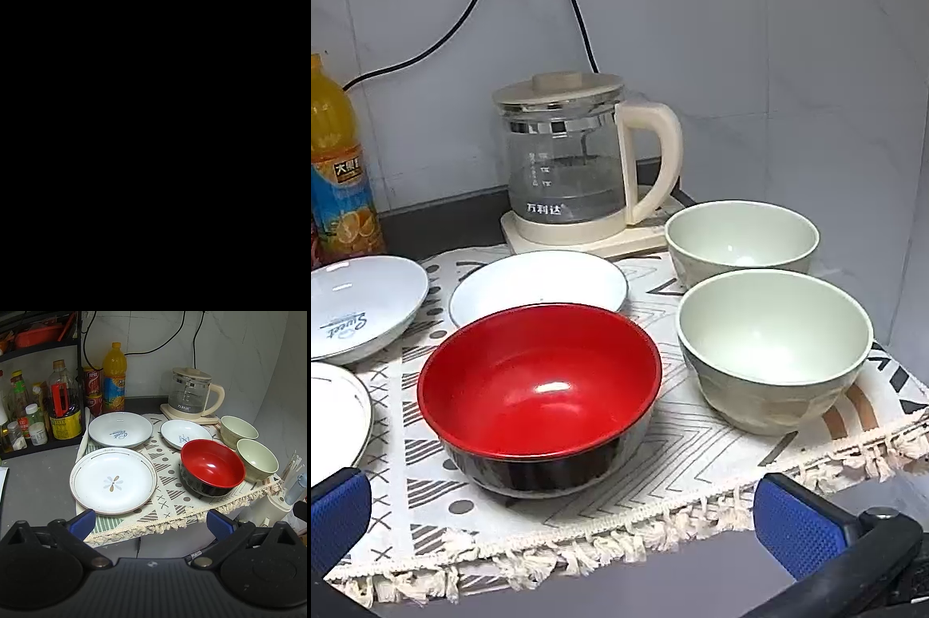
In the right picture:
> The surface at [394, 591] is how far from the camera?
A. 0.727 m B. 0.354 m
B
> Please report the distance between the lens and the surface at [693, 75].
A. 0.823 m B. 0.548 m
A
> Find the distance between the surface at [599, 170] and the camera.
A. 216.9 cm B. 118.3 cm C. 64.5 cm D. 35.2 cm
C
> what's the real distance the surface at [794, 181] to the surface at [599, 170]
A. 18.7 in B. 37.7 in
A
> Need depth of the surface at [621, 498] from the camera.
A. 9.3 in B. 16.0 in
B
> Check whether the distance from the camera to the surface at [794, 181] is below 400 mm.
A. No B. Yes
A
